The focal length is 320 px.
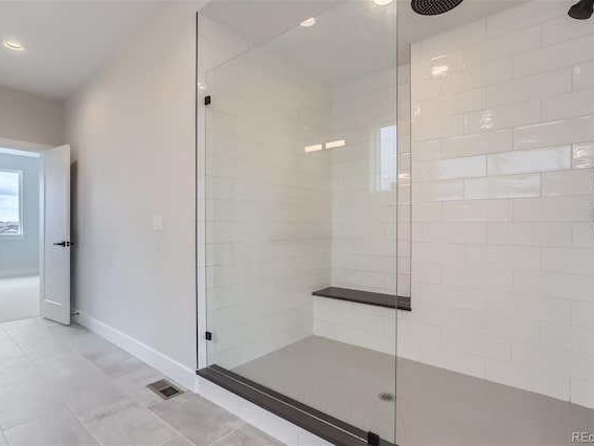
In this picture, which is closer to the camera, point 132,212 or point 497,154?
point 497,154

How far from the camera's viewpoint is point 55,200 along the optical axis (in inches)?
148

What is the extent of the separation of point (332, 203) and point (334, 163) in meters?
0.33

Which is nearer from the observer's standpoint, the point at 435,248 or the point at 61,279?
the point at 435,248

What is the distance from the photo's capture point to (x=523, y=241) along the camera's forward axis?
2.02m

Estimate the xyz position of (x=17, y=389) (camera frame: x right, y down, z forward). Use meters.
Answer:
(-1.82, 1.09, 2.15)

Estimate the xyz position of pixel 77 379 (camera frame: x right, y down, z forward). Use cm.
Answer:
(-152, 109, 229)

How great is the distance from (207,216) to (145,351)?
1.28 m

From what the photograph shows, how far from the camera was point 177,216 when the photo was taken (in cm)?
227

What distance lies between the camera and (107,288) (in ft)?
10.3

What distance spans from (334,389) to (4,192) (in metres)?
8.37

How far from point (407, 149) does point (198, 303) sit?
191 centimetres

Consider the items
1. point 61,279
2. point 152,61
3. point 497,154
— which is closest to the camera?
point 497,154

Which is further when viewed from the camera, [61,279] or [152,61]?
[61,279]

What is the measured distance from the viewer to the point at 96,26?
101 inches

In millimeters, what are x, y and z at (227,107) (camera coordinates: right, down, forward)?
(-479, -799, 2250)

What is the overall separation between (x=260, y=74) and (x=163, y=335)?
2.04 meters

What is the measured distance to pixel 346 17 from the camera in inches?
83.5

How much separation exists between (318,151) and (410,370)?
1.78 metres

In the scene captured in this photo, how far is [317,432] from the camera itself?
1.47 m

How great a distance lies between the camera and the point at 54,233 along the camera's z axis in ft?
12.3

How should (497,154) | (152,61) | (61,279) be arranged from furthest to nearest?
(61,279)
(152,61)
(497,154)

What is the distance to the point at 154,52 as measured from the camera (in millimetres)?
2508
